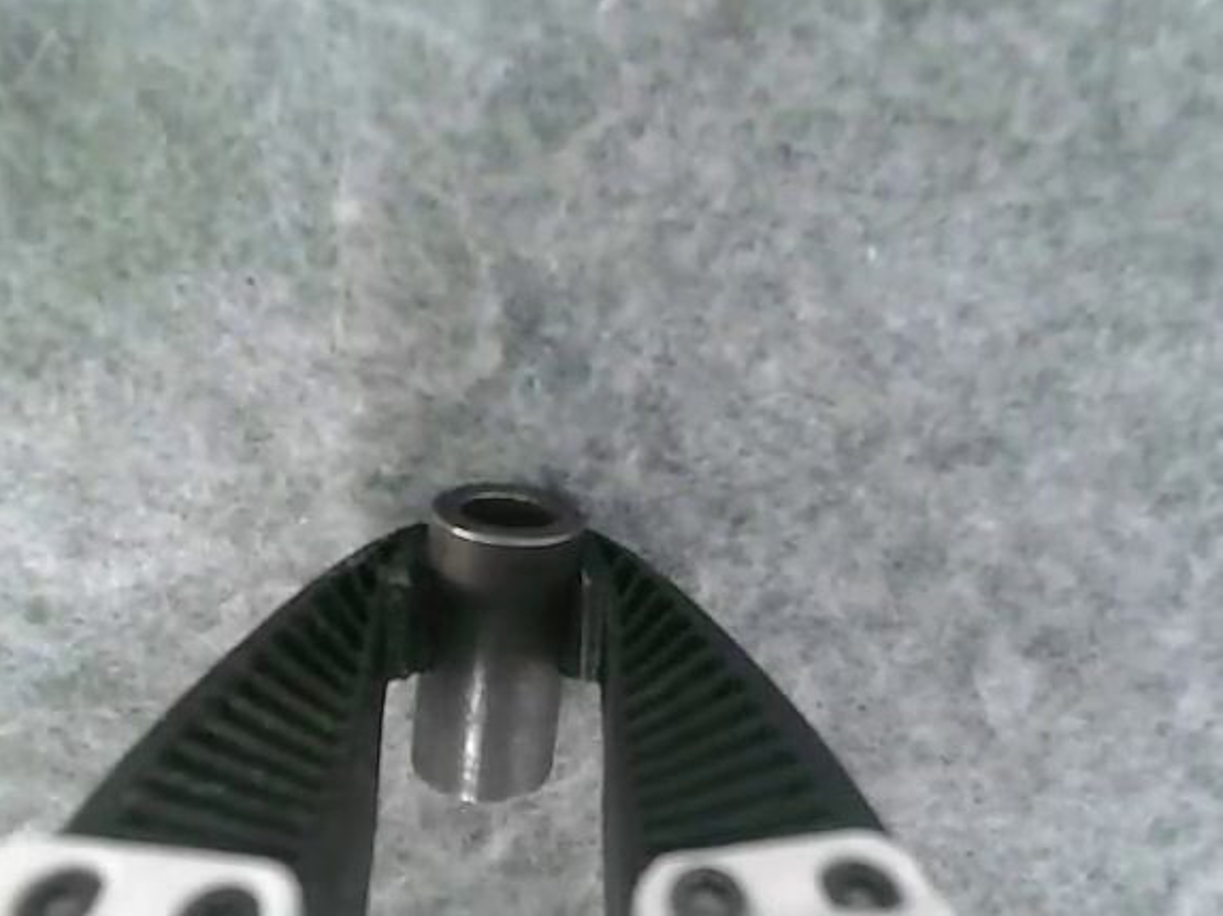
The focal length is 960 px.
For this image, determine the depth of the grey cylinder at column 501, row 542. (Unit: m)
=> Approximately 0.106 m
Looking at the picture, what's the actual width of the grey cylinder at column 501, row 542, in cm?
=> Approximately 1.5 cm
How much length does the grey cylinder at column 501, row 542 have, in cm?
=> Approximately 3.7 cm
